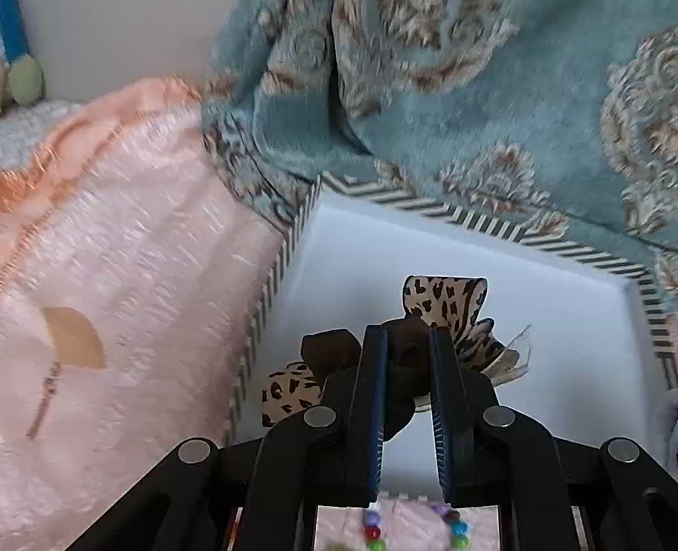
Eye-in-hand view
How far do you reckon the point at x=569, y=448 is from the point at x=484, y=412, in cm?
1.9 cm
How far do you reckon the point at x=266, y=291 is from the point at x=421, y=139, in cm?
21.4 cm
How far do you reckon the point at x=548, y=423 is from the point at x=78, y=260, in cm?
38.4 cm
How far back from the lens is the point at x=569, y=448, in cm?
6.5 cm
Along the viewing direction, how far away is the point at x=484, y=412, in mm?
76 mm
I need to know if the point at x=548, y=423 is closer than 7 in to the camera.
No
